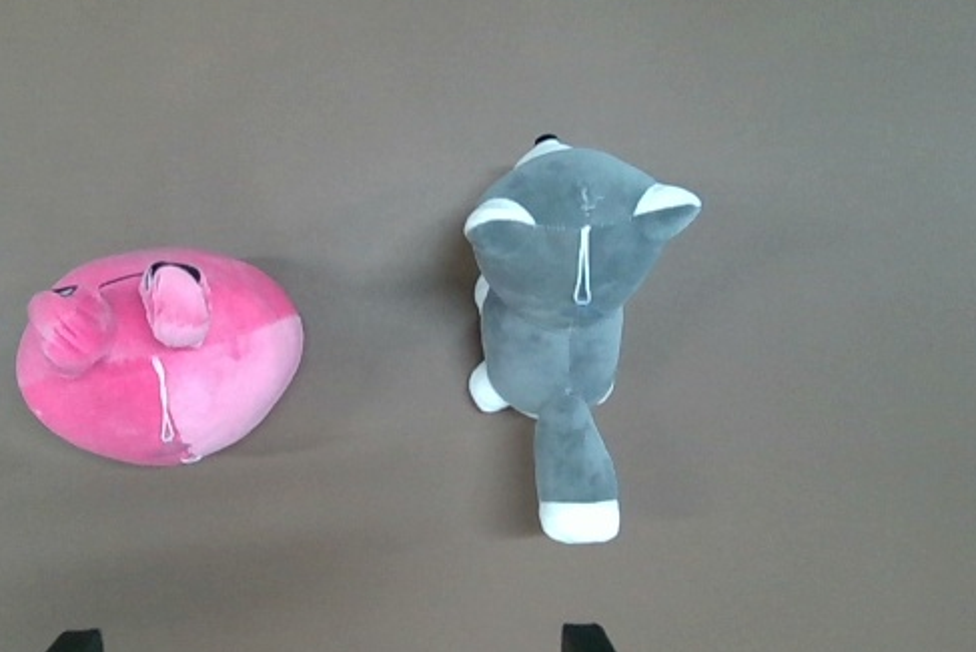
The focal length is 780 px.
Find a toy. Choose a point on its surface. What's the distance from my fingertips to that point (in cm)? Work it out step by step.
Where the fingertips would meet: pixel (334, 640), depth ≈ 16.4 cm
Toy: pixel (161, 354), depth ≈ 45.4 cm
Ahead = object depth - fingertip depth = 45.4 - 16.4 = 29.0 cm
Right of the fingertips ≈ -12.0 cm
Down from the fingertips ≈ -6.2 cm
Total distance = sqrt(ahead^2 + right^2 + down^2) = sqrt(29.0^2 + (-12.0)^2 + (-6.2)^2) = 32.0 cm
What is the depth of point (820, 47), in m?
0.61
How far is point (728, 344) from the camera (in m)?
0.62
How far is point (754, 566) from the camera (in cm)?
62.6
